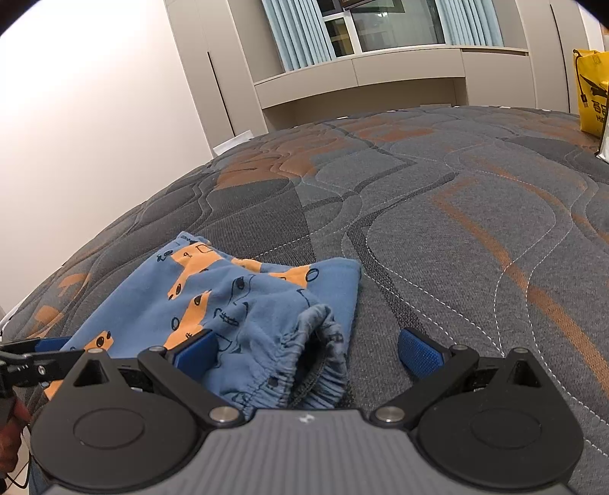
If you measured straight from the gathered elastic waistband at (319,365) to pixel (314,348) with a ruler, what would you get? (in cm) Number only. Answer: 0.8
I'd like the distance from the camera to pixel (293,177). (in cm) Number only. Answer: 51.0
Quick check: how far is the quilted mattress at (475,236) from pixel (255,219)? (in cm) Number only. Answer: 27.0
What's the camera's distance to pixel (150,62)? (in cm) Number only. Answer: 141.5
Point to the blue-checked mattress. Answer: Blue-checked mattress not visible
